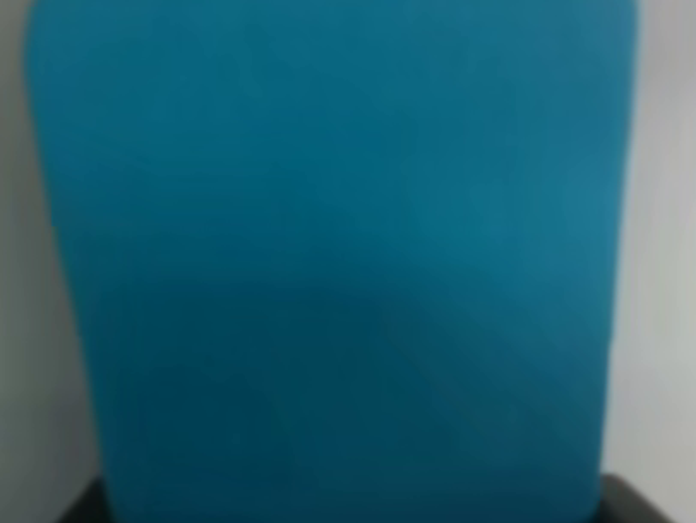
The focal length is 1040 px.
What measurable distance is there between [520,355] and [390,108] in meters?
0.026

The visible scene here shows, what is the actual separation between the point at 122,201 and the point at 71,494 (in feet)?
0.139

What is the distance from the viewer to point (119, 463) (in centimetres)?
9.8

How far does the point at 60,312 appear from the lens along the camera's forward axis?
110 millimetres

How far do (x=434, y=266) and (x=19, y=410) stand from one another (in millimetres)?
50

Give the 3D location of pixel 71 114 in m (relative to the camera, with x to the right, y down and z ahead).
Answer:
(-0.023, -0.012, 0.087)

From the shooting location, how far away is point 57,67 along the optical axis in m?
0.085

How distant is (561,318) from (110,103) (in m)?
0.044

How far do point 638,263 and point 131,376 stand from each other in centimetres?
5.8

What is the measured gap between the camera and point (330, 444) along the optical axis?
99 millimetres

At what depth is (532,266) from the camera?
94 mm

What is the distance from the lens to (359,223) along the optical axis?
0.302 feet

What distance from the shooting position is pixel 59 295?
4.33 inches

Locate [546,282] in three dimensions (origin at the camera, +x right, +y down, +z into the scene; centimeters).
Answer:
(1.8, 0.2, 9.5)

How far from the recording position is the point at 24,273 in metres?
0.109

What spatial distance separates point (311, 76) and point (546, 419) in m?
0.039

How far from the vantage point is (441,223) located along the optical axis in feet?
0.303

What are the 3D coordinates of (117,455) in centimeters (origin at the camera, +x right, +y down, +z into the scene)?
(-2.2, 1.8, 9.8)
